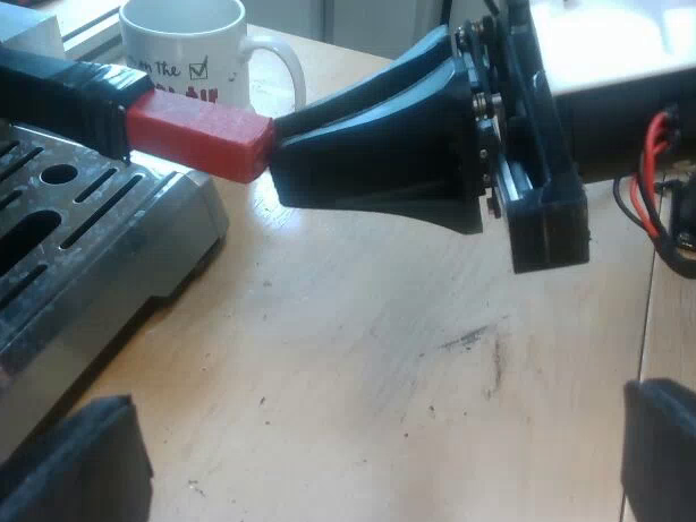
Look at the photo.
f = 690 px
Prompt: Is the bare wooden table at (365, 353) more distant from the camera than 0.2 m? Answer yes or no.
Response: Yes

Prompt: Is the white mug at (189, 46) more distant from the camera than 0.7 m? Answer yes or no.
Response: No

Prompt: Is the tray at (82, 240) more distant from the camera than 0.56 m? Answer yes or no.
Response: No

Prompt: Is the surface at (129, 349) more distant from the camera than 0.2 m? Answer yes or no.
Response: Yes

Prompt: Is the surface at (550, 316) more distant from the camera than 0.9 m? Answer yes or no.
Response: No

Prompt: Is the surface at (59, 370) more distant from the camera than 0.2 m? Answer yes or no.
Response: Yes

